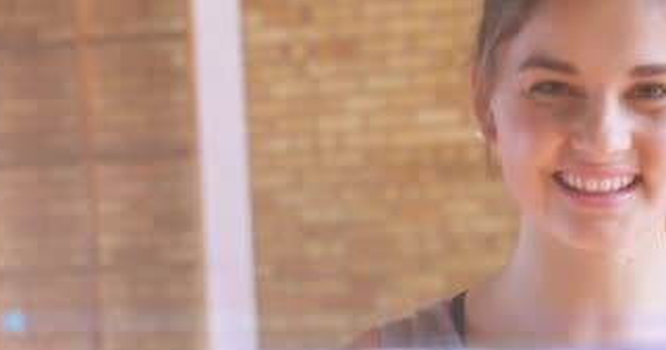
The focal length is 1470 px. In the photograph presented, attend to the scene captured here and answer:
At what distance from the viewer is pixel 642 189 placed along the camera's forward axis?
90 cm

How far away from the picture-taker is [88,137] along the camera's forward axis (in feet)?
20.3

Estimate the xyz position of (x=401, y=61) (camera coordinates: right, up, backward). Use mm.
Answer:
(273, 455, -5871)

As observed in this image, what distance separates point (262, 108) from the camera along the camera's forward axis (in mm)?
6008

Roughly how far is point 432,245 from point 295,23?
1.06 m

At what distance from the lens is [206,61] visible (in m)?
6.06

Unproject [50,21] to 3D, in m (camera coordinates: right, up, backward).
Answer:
(-1.20, 0.65, -6.24)

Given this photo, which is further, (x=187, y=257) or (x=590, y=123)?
(x=187, y=257)

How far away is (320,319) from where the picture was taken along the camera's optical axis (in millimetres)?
5902

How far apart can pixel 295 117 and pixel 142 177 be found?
71cm

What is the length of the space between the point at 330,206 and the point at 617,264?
16.4 ft

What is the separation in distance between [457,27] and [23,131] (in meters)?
1.92

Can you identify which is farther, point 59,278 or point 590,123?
point 59,278

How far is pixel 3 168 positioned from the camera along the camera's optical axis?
6317mm

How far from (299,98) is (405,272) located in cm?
83

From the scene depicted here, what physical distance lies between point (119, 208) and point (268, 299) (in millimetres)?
770

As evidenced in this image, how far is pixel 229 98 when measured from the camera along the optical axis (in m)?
6.04

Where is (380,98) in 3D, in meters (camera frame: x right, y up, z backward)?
(0.19, 0.31, -5.89)

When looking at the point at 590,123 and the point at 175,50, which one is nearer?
the point at 590,123

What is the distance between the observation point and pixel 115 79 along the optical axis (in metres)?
6.19

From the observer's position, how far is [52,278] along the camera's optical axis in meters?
6.23
